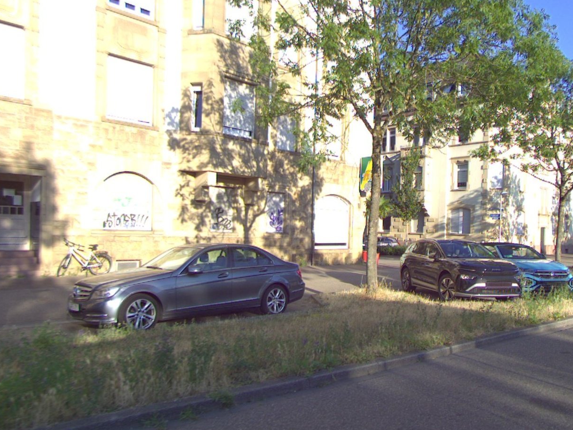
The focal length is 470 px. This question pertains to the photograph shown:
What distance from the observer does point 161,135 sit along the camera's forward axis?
55.6 feet

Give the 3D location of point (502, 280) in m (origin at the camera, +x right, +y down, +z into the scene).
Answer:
(5.17, 1.49, 10.86)

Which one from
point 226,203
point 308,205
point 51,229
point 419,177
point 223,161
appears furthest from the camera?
point 419,177

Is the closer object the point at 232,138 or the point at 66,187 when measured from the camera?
the point at 66,187

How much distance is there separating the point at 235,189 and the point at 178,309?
1136cm

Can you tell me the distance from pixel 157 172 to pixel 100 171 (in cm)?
194

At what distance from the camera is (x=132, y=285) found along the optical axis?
7.47 meters

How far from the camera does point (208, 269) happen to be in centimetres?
840

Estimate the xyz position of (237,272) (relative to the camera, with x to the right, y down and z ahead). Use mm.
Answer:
(-901, 1028, 8731)

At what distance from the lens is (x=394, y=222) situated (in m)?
42.0

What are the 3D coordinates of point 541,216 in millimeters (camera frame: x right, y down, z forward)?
(21832, 146, 38958)

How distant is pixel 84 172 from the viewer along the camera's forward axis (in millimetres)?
15243

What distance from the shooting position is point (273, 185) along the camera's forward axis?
2021cm

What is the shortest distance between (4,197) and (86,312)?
9725 millimetres

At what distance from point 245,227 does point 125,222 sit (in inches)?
191

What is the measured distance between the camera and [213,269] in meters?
8.44

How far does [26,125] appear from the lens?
46.6 feet

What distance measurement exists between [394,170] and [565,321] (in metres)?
35.0

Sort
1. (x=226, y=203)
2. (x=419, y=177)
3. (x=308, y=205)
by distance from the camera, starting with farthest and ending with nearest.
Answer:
1. (x=419, y=177)
2. (x=308, y=205)
3. (x=226, y=203)

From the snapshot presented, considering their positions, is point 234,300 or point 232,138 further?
point 232,138

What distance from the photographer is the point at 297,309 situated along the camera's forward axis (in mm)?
10039

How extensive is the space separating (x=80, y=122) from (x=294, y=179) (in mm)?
9061
